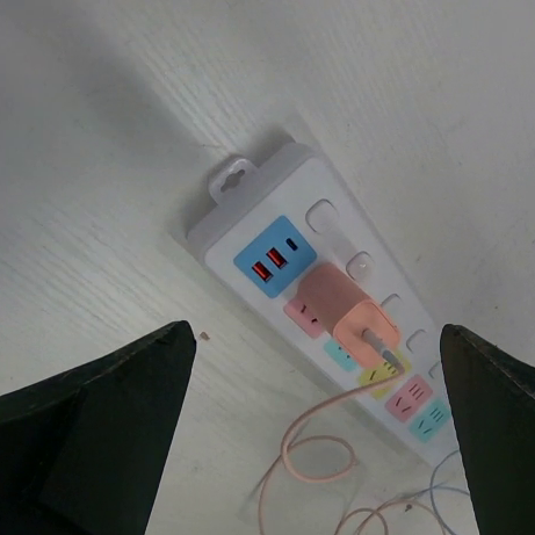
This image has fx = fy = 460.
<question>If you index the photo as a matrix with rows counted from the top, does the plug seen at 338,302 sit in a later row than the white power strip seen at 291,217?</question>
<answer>yes</answer>
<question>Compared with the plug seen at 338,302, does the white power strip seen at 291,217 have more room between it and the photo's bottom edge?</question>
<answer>yes</answer>
